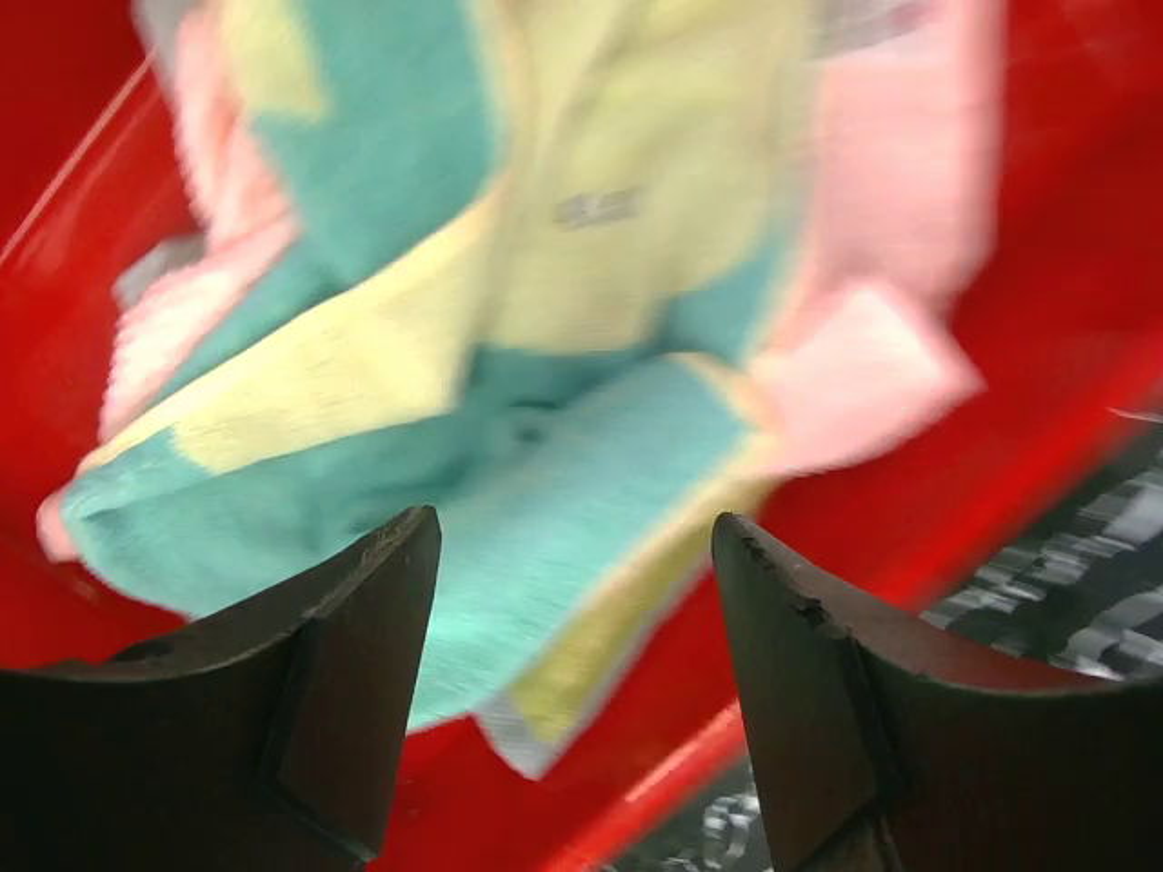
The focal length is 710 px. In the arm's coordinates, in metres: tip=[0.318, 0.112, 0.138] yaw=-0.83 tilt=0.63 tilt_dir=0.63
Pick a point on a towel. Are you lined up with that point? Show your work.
Towel: pixel (518, 307)
Spot straight below the gripper: (559, 452)
Gap right in the image ≈ -0.011 m
Gap up in the image ≈ 0.043 m
Image right, in the arm's axes = (cos(yaw), sin(yaw)) = (cos(-0.83), sin(-0.83)) = (0.675, -0.738)
Image up, in the arm's axes = (-sin(yaw), cos(yaw)) = (0.738, 0.675)
Move = gap right · image right + gap up · image up = -0.011 · (0.675, -0.738) + 0.043 · (0.738, 0.675) = (0.024, 0.037) m
Goal = tip + move = (0.318, 0.112) + (0.024, 0.037) = (0.342, 0.149) m
Distance to move = √(0.024² + 0.037²) = 0.044 m
Lined up (within 0.02 m)? 0.044 ≥ 0.02, so no
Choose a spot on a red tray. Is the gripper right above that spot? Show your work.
Red tray: pixel (1060, 322)
Spot straight below the gripper: (559, 452)
Gap right in the image ≈ 0.151 m
Gap up in the image ≈ 0.041 m
Image right, in the arm's axes = (cos(yaw), sin(yaw)) = (cos(-0.83), sin(-0.83)) = (0.675, -0.738)
Image up, in the arm's axes = (-sin(yaw), cos(yaw)) = (0.738, 0.675)
Move = gap right · image right + gap up · image up = 0.151 · (0.675, -0.738) + 0.041 · (0.738, 0.675) = (0.132, -0.084) m
Goal = tip + move = (0.318, 0.112) + (0.132, -0.084) = (0.450, 0.028) m
Distance to move = √(0.132² + (-0.084)²) = 0.156 m
Lined up (within 0.02 m)? 0.156 ≥ 0.02, so no
